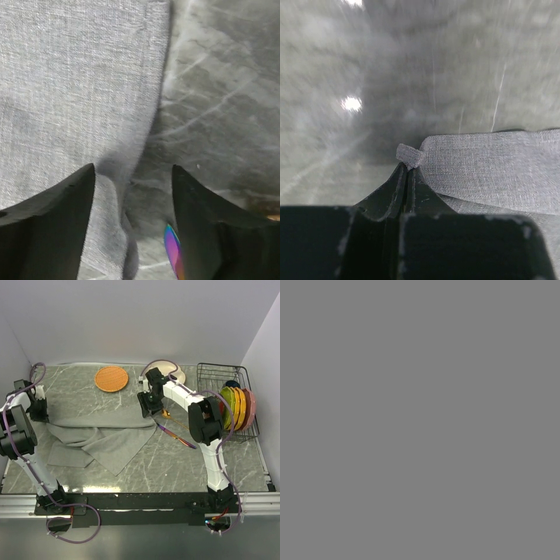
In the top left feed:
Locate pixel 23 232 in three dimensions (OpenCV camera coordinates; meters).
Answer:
(-0.029, 0.023, 0.062)

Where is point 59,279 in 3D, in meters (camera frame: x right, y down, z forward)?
(-0.029, 0.050, 0.089)

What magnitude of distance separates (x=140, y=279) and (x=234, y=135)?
173mm

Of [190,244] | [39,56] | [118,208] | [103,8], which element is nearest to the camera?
[190,244]

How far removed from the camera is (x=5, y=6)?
130 millimetres

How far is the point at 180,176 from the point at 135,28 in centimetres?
7.5

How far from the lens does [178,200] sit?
0.122 meters

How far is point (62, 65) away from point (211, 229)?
0.117m

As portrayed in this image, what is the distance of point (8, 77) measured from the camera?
153 millimetres

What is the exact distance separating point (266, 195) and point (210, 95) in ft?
0.236

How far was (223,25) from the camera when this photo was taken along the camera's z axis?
10.9cm

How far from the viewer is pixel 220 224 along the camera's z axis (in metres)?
0.064

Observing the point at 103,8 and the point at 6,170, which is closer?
the point at 103,8

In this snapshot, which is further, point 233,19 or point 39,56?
point 39,56

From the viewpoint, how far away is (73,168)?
16.5 cm

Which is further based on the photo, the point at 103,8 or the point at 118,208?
the point at 118,208

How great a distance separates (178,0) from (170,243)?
0.160 metres

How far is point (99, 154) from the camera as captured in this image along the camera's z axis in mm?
158

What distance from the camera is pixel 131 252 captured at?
0.182 metres

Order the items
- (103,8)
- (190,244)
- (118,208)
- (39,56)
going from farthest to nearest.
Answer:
(118,208)
(39,56)
(103,8)
(190,244)

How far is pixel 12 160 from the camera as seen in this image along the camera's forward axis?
0.173 m

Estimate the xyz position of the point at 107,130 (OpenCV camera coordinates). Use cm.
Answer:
(-2.0, -0.6, 15.1)
